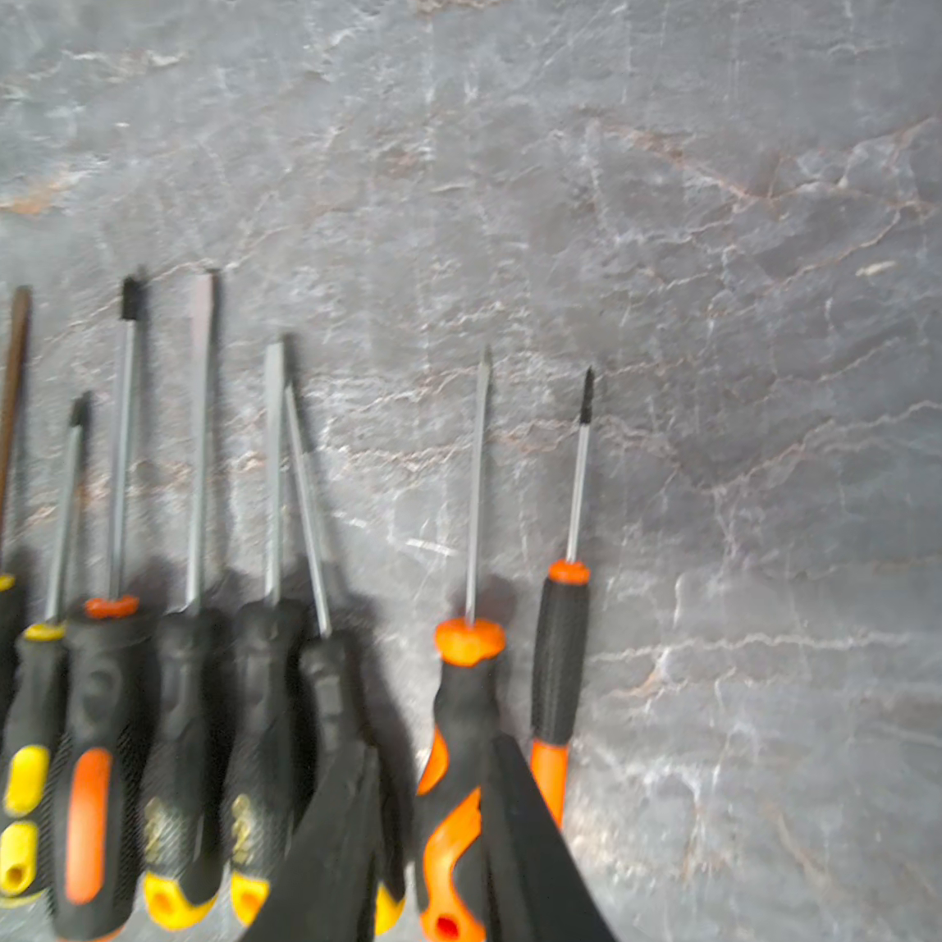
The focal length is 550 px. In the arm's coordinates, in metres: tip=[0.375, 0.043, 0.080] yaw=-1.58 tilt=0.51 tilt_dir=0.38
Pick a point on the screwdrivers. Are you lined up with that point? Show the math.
Screwdrivers: pixel (193, 676)
Going straight down, the gripper lands at: (469, 674)
Error right in the picture ≈ -0.084 m
Error up in the picture ≈ -0.008 m
Picture right, in the arm's axes = (cos(yaw), sin(yaw)) = (cos(-1.58), sin(-1.58)) = (-0.009, -1.000)
Picture up, in the arm's axes = (-sin(yaw), cos(yaw)) = (1.000, -0.009)
Move = error right × picture right + error up × picture up = -0.084 × (-0.009, -1.000) + (-0.008) × (1.000, -0.009) = (-0.007, 0.084) m
Target = tip + move = (0.375, 0.043) + (-0.007, 0.084) = (0.368, 0.127) m
Length of the move = √((-0.007)² + 0.084²) = 0.084 m
Lined up (within 0.02 m)? 0.084 ≥ 0.02, so no
